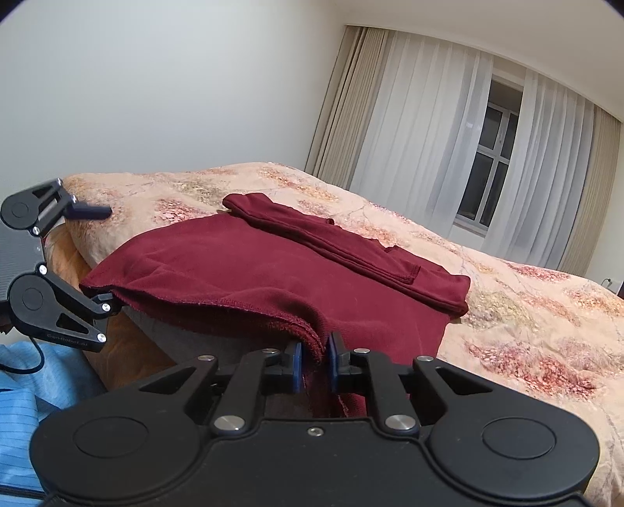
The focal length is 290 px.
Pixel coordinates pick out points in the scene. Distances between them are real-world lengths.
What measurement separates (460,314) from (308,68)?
2.809m

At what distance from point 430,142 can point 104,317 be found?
2987mm

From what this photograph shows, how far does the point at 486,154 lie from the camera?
2.946m

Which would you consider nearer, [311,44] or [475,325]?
[475,325]

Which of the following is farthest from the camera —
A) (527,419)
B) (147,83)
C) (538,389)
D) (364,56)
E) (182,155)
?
(364,56)

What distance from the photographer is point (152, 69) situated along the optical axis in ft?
3.849

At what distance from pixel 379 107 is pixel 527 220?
74.59 inches

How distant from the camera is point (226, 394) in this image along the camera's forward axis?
0.221 ft

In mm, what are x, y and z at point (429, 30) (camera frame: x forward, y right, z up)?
(2081, 1169, 2437)

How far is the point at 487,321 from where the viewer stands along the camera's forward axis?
410 mm

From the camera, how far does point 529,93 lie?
1922mm

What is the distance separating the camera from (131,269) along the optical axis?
0.248m

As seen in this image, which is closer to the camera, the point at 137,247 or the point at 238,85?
the point at 137,247

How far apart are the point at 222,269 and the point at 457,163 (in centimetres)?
281.7

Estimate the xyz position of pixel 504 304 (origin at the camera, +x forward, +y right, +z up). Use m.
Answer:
(0.475, 0.363, -0.070)

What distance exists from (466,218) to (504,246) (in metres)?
0.716

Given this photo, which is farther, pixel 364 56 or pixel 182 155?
pixel 364 56

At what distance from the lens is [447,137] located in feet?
8.073

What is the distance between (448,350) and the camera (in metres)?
0.312

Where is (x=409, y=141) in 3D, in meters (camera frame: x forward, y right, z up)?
(2.639, 0.944, 1.272)

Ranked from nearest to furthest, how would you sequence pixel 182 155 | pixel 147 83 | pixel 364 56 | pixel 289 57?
pixel 147 83 < pixel 182 155 < pixel 289 57 < pixel 364 56

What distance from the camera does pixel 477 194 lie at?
3.115 meters

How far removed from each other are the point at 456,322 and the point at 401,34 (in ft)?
10.954
